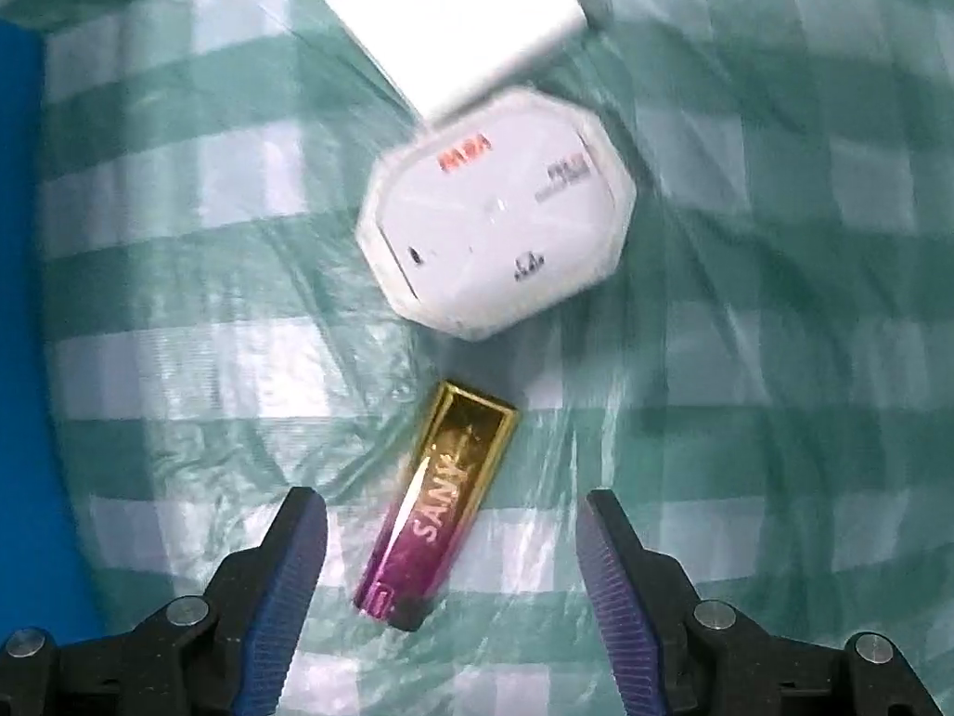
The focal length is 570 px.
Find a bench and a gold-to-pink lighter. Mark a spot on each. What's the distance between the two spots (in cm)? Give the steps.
Bench: at (845, 317), depth ≈ 14.6 cm
Gold-to-pink lighter: at (439, 507), depth ≈ 15.8 cm
Difference in the image plane ≈ 13.7 cm
Depth difference = 15.8 - 14.6 = 1.2 cm
Straight-line distance = √(difference in the image plane² + depth difference²) = √(13.7² + 1.2²) = 13.8 cm
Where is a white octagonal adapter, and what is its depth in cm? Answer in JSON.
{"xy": [497, 219], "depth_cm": 13.4}
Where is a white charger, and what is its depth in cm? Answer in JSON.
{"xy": [451, 10], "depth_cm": 12.1}
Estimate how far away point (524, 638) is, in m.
0.172
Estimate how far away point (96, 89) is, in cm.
15.8
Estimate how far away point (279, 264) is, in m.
0.162
